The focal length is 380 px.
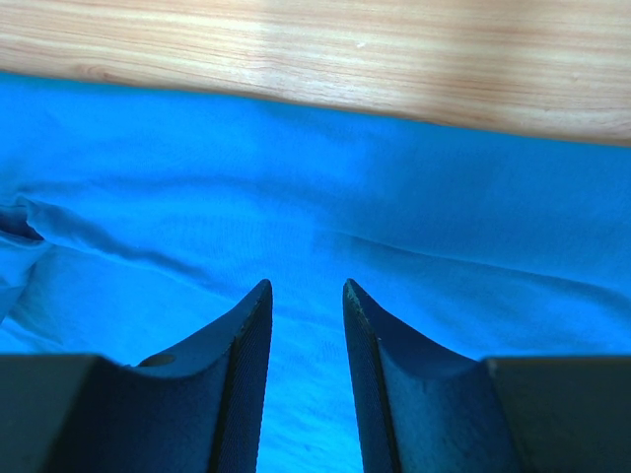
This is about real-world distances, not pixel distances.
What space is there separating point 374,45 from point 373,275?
8.9 cm

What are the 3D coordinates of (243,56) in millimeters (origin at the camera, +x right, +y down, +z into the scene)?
(-26, -67, 143)

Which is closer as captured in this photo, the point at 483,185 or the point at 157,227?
the point at 483,185

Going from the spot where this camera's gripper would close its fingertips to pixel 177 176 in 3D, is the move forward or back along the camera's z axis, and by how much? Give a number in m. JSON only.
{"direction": "forward", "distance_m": 0.029}

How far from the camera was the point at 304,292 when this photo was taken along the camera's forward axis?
0.182m

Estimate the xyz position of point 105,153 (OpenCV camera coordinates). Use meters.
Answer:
(-0.102, -0.040, 0.187)

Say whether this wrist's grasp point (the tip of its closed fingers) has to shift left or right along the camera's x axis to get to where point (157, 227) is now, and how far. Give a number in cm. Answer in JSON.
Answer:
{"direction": "left", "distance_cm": 7.9}

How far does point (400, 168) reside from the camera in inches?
5.44

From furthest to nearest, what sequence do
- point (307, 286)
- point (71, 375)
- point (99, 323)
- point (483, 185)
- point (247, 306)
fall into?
point (99, 323)
point (307, 286)
point (483, 185)
point (247, 306)
point (71, 375)

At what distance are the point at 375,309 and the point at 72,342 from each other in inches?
11.26

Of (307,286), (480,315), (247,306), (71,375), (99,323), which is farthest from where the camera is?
(99,323)

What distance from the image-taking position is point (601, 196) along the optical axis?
118 mm

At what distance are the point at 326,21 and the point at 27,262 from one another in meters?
0.247

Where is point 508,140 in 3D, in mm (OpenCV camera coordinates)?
(63, -30, 122)

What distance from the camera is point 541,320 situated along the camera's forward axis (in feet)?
0.474

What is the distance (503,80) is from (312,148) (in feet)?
0.223

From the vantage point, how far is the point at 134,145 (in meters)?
0.179

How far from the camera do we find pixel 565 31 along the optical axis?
10.5cm

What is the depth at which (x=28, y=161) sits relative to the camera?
21.0 centimetres

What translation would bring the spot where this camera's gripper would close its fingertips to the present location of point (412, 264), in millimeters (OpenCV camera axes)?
(42, -8, 5)

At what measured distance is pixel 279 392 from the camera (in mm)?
226

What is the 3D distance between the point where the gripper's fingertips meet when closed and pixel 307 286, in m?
0.031

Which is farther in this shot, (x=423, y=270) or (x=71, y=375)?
(x=423, y=270)

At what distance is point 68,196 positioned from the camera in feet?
0.691

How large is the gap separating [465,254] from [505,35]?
0.073m

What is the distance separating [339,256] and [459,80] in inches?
3.22

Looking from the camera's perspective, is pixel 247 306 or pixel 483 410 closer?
pixel 483 410
